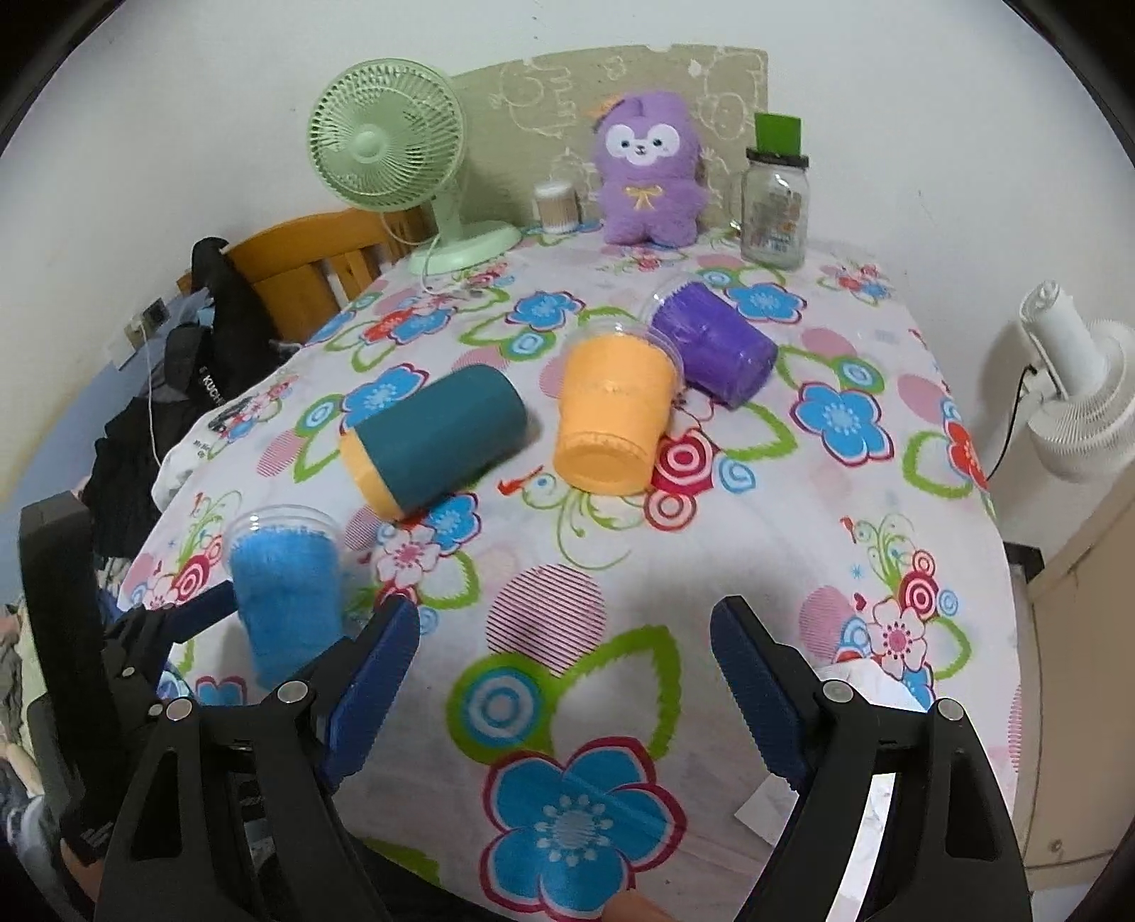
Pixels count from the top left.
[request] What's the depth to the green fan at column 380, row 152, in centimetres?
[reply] It's 35.8 centimetres away.
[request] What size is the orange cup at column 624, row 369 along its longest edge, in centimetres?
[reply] Maybe 9.9 centimetres.
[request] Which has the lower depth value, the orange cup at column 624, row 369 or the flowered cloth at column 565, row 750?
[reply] Going with the flowered cloth.
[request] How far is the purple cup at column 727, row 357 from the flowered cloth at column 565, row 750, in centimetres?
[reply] approx 23.5 centimetres
